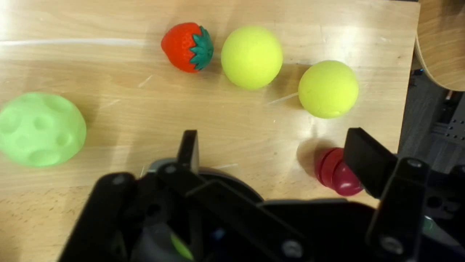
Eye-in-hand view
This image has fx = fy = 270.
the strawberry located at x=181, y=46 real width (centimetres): 4.3
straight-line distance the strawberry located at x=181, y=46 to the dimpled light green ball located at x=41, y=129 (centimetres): 12.7
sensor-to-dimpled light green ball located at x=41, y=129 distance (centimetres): 20.4
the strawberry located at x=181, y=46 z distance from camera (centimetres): 22.9
